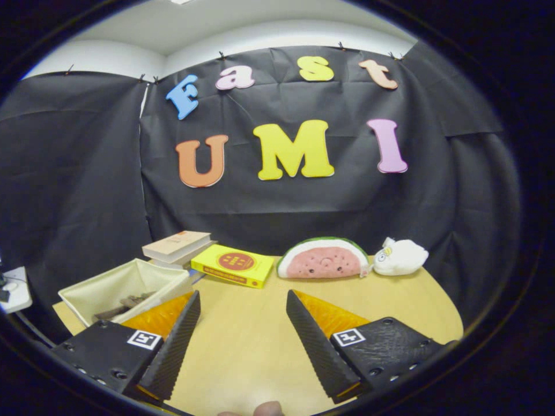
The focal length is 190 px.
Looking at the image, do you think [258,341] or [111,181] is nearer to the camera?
[258,341]

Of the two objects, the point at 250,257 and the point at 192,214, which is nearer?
the point at 250,257

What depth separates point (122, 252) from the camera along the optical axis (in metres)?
0.820

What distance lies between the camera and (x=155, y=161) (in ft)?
3.154

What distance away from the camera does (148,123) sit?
923 mm

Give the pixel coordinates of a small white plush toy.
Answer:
[399, 256]

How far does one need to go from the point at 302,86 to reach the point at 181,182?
0.924 meters

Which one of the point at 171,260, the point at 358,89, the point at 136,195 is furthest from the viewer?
the point at 136,195

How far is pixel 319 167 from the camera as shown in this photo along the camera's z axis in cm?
83.0

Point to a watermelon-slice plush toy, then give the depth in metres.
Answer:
(322,259), 0.547 metres

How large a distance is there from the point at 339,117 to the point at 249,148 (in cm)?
49.3

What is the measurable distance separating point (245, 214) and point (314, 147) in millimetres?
503

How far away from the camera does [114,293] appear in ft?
0.934

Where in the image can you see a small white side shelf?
(13, 292)

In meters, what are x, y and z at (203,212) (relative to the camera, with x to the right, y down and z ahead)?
(-0.394, 0.026, 0.947)

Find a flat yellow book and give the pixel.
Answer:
(233,264)

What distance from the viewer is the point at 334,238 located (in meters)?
0.581

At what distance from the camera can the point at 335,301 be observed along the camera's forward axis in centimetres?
42.2

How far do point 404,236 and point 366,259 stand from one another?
0.441 meters

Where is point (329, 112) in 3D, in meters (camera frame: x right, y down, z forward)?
(0.276, -0.534, 0.778)

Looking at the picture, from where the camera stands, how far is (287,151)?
0.847 metres

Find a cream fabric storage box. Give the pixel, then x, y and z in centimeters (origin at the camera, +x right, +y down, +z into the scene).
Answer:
(126,286), at (-39.6, 24.9, 33.4)
